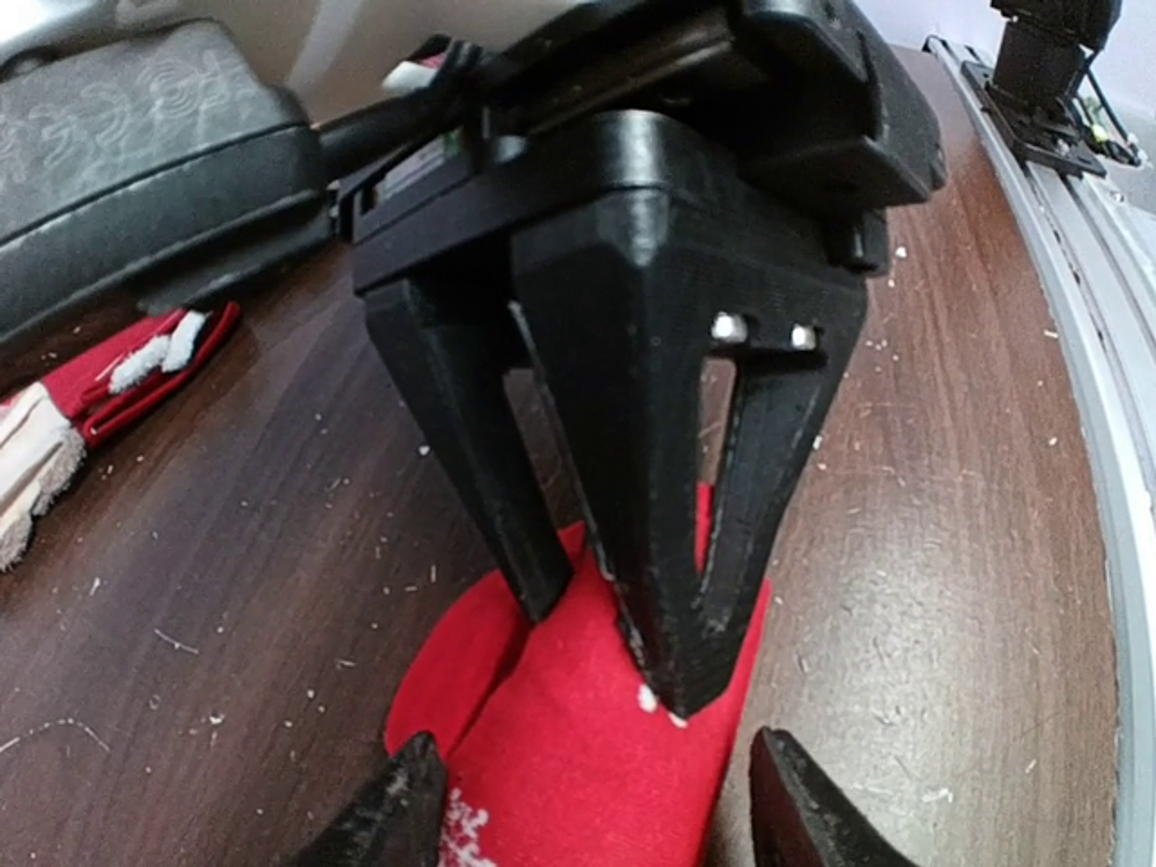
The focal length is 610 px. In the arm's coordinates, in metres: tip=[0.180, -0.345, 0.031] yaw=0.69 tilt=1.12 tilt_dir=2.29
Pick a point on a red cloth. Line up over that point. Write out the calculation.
Red cloth: at (575, 768)
Where the gripper would land: (599, 761)
Offset right in the picture ~ -0.003 m
Offset up in the picture ~ -0.004 m
Picture right, in the arm's axes = (cos(yaw), sin(yaw)) = (cos(0.69), sin(0.69)) = (0.771, 0.637)
Picture up, in the arm's axes = (-sin(yaw), cos(yaw)) = (-0.637, 0.771)
Move = offset right * picture right + offset up * picture up = -0.003 * (0.771, 0.637) + (-0.004) * (-0.637, 0.771) = (0.000, -0.005) m
Target = tip + move = (0.180, -0.345) + (0.000, -0.005) = (0.180, -0.350) m
Distance to move = sqrt(0.000**2 + (-0.005)**2) = 0.005 m
Lined up before the move (within 0.02 m)? 0.005 < 0.02, so yes
